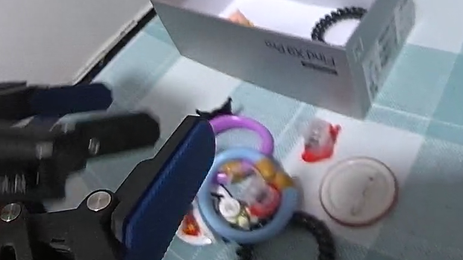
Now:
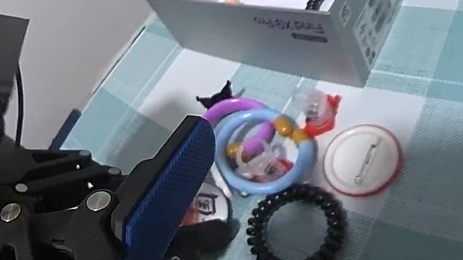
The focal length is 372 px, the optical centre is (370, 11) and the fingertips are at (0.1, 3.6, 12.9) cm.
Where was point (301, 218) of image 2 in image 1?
[293, 243]
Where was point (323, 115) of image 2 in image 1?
[324, 143]
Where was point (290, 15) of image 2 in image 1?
[303, 44]
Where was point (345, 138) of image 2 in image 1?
[343, 168]
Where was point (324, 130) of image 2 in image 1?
[322, 158]
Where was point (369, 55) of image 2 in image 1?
[372, 90]
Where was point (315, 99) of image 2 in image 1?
[316, 126]
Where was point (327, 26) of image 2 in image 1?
[340, 60]
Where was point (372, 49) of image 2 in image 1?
[376, 83]
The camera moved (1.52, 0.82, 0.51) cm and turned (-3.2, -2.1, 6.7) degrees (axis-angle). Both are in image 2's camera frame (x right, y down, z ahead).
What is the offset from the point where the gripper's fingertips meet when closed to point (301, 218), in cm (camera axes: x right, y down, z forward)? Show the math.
In image 1: (293, 243)
Lens distortion: noticeable, but triangulation still works here
Corrected for the turn = (293, 243) rotated by (3.2, 2.1, -6.7) degrees = (335, 220)
Shift in x = 335 − 301 = 34 px
Pixels from centre = 335 − 370 = -35 px
Depth = (focal length × move right − pixels from centre × move ahead) / shift = (372 × 1.52 − (-35) × 0.51) / 34 = (565.44 − (-17.85)) / 34 = 583.29 / 34 = 17.2 cm
Right of the camera ≈ -3.6 cm
Down from the camera ≈ 10.9 cm
Offset = (right, down, depth) − fingertips = (-3.6, 10.9, 17.2) − (0.1, 3.6, 12.9) = (-3.7, 7.3, 4.3) cm
Would closing now pinch that exact spot? no
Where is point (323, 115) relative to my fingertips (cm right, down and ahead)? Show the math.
In image 1: (324, 143)
Lens distortion: small
Corrected for the turn = (324, 143) rotated by (3.2, 2.1, -6.7) degrees = (353, 123)
Shift in x = 353 − 323 = 30 px
Pixels from centre = 353 − 370 = -17 px
Depth = (focal length × move right − pixels from centre × move ahead) / shift = (372 × 1.52 − (-17) × 0.51) / 30 = (565.44 − (-8.67)) / 30 = 574.11 / 30 = 19.1 cm
Right of the camera ≈ -2.5 cm
Down from the camera ≈ 5.5 cm
Offset = (right, down, depth) − fingertips = (-2.5, 5.5, 19.1) − (0.1, 3.6, 12.9) = (-2.6, 1.9, 6.2) cm
Would closing now pinch that exact spot? no
